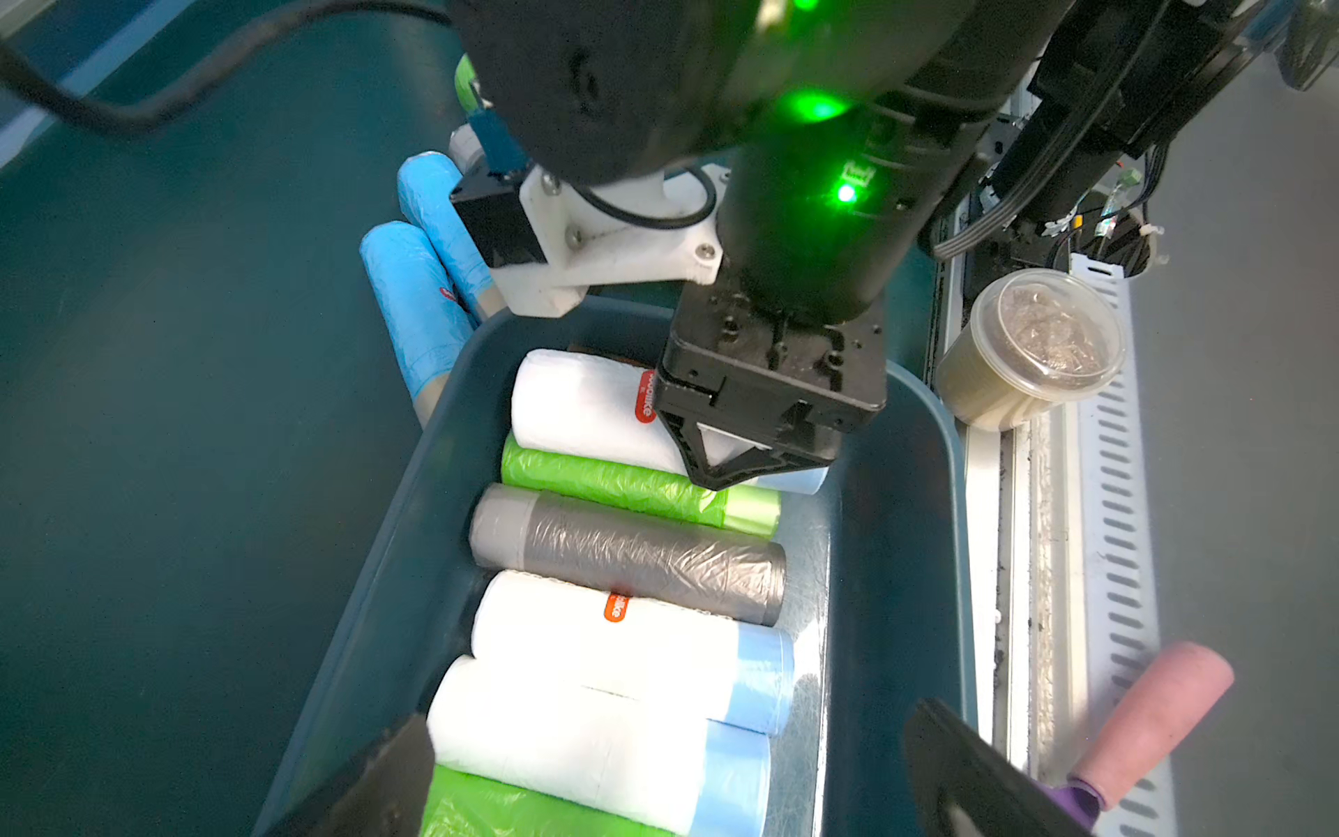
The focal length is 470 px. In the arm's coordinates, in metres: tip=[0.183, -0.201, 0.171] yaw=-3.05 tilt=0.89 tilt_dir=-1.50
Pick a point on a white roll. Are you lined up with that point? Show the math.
White roll: pixel (699, 664)
Going straight down, the gripper lands at: (652, 691)
Offset right in the picture ~ 0.021 m
Offset up in the picture ~ 0.010 m
Picture right, in the arm's axes = (cos(yaw), sin(yaw)) = (cos(-3.05), sin(-3.05)) = (-0.996, -0.091)
Picture up, in the arm's axes = (-sin(yaw), cos(yaw)) = (0.091, -0.996)
Move = offset right * picture right + offset up * picture up = 0.021 * (-0.996, -0.091) + 0.010 * (0.091, -0.996) = (-0.020, -0.012) m
Goal = tip + move = (0.183, -0.201) + (-0.020, -0.012) = (0.163, -0.213) m
Distance to move = sqrt((-0.020)**2 + (-0.012)**2) = 0.023 m
Lined up (within 0.02 m)? 0.023 >= 0.02, so no
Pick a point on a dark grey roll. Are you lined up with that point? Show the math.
Dark grey roll: pixel (555, 536)
Going straight down, the gripper lands at: (652, 691)
Offset right in the picture ~ -0.047 m
Offset up in the picture ~ 0.065 m
Picture right, in the arm's axes = (cos(yaw), sin(yaw)) = (cos(-3.05), sin(-3.05)) = (-0.996, -0.091)
Picture up, in the arm's axes = (-sin(yaw), cos(yaw)) = (0.091, -0.996)
Move = offset right * picture right + offset up * picture up = -0.047 * (-0.996, -0.091) + 0.065 * (0.091, -0.996) = (0.053, -0.060) m
Goal = tip + move = (0.183, -0.201) + (0.053, -0.060) = (0.236, -0.261) m
Distance to move = sqrt(0.053**2 + (-0.060)**2) = 0.080 m
Lined up (within 0.02 m)? 0.080 >= 0.02, so no
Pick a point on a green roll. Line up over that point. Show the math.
Green roll: pixel (639, 489)
Going straight down, the gripper lands at: (652, 691)
Offset right in the picture ~ -0.007 m
Offset up in the picture ~ 0.088 m
Picture right, in the arm's axes = (cos(yaw), sin(yaw)) = (cos(-3.05), sin(-3.05)) = (-0.996, -0.091)
Picture up, in the arm's axes = (-sin(yaw), cos(yaw)) = (0.091, -0.996)
Move = offset right * picture right + offset up * picture up = -0.007 * (-0.996, -0.091) + 0.088 * (0.091, -0.996) = (0.015, -0.087) m
Goal = tip + move = (0.183, -0.201) + (0.015, -0.087) = (0.198, -0.288) m
Distance to move = sqrt(0.015**2 + (-0.087)**2) = 0.088 m
Lined up before the move (within 0.02 m)? 0.088 >= 0.02, so no
